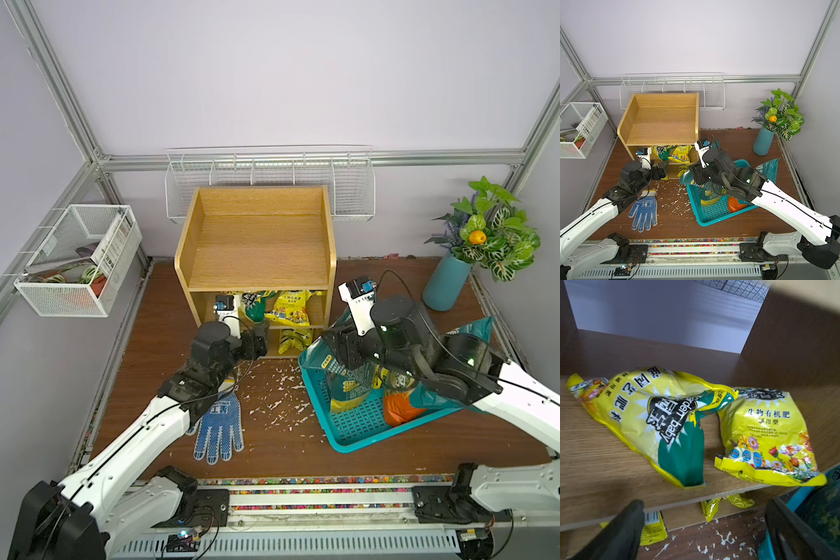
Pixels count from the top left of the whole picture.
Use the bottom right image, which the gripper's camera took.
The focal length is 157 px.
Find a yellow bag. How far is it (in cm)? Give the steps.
Pixel: (764, 435)
Edges: (721, 435), (809, 438)
Apparent size = sqrt((809 - 721)^2 + (438 - 435)^2) = 88 px
True size ≈ 9.2 cm
Distance from the camera = focal length * true size / apparent size = 157 * 9.2 / 88 = 16.4 cm
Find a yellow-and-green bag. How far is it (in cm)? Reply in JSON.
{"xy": [661, 415], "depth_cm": 12.7}
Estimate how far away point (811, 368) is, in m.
0.21
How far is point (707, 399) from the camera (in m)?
0.15
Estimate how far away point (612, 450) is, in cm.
14.3
